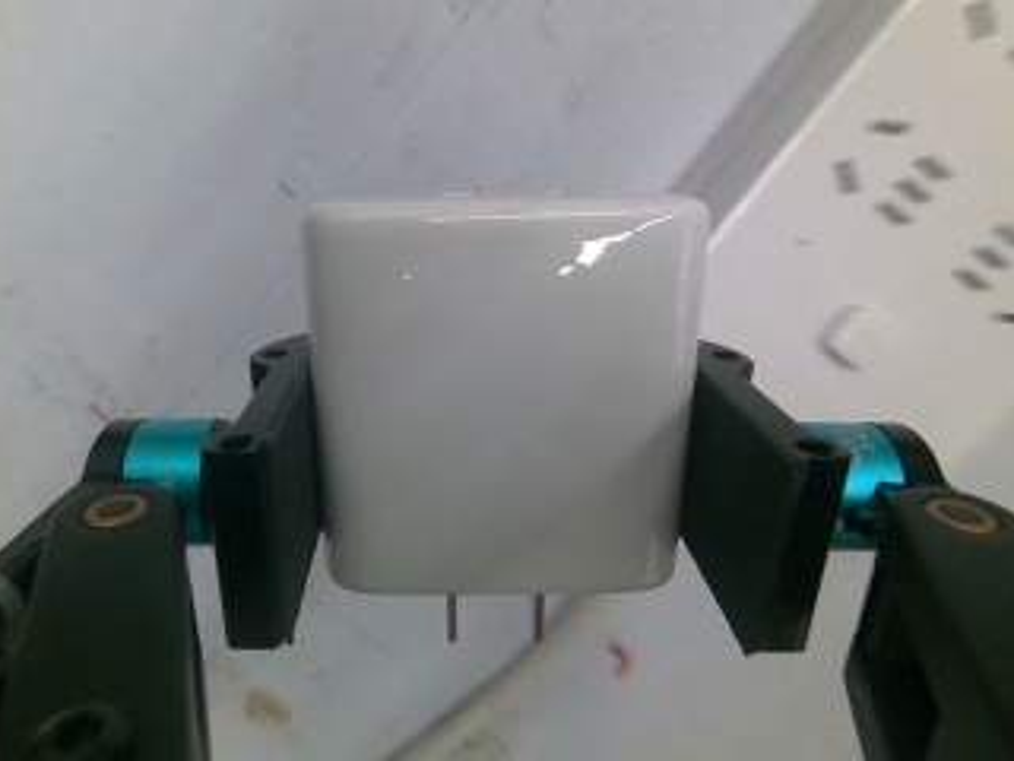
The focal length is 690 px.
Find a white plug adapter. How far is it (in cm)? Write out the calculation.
Pixel: (502, 309)
Edges: (507, 201), (507, 591)
Size in pixels = 591 - 201 = 390 px
True size ≈ 5.2 cm
Distance from the camera = focal length · true size / size in pixels = 690 · 5.2 / 390 = 9.2 cm
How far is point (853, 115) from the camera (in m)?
0.157
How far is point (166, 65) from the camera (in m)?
0.185
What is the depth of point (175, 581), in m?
0.061
